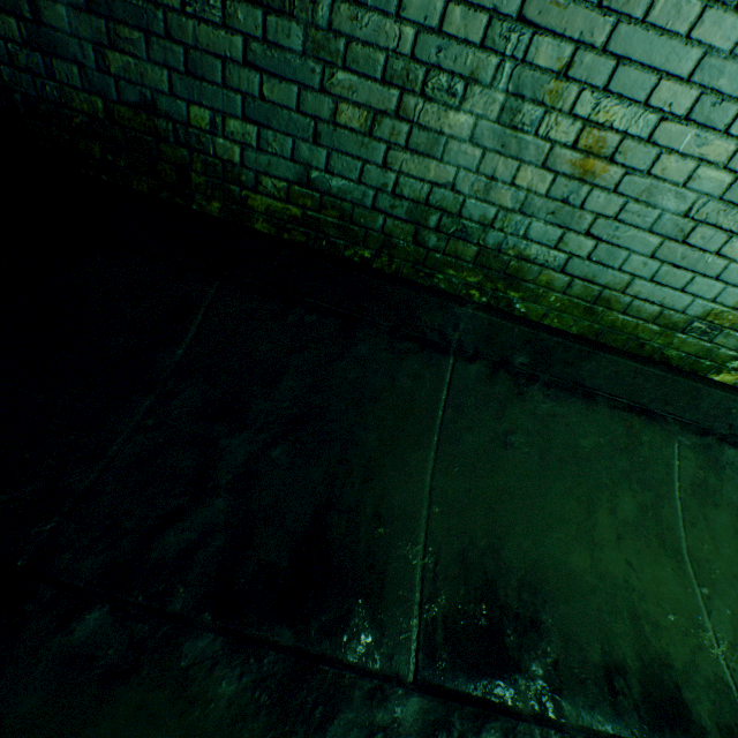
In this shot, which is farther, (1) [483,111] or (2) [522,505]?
(2) [522,505]

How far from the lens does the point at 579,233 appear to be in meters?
1.63

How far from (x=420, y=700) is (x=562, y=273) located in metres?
1.81

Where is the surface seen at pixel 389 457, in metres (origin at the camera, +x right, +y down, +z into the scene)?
(0.09, 0.40, 1.67)

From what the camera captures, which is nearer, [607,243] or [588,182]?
[588,182]

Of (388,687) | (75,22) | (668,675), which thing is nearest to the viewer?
(388,687)

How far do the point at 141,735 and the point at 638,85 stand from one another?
2570 mm

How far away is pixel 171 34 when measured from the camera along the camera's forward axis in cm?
143

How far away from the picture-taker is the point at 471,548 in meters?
1.50

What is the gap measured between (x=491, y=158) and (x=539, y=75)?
0.95 feet

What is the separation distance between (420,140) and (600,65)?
647mm

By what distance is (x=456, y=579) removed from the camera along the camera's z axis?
1412 millimetres

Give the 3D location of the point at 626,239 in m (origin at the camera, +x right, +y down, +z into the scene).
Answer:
(1.13, -0.57, 1.61)

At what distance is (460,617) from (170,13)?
2.48 metres

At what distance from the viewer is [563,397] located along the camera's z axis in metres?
1.92

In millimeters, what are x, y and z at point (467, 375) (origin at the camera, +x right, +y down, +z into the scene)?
(504, 32, 1888)

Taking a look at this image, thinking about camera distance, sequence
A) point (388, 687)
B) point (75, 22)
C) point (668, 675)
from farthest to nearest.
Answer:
point (75, 22), point (668, 675), point (388, 687)

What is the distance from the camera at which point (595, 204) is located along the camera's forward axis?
5.09ft

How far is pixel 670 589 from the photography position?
1587 millimetres

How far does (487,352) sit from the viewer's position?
1970 mm

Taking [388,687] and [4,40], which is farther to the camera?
[4,40]

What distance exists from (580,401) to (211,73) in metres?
2.25

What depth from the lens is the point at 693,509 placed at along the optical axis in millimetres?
1819
